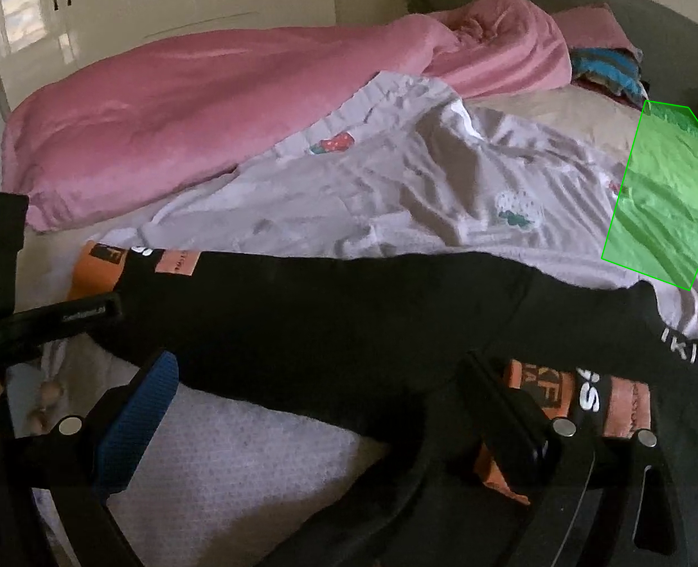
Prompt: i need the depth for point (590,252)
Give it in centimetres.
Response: ~28.7 centimeters

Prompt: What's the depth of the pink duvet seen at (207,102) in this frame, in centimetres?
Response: ~40.5 centimeters

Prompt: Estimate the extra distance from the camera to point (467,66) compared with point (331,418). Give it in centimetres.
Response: ~48.3 centimeters

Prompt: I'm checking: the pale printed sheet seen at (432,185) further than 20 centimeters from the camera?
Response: yep

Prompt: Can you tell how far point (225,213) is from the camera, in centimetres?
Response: ~35.0 centimeters

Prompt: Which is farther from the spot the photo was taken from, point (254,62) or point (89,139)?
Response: point (254,62)

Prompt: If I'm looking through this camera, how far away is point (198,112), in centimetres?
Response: ~39.0 centimeters

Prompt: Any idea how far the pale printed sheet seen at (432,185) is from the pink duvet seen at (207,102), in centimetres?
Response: ~32.7 centimeters

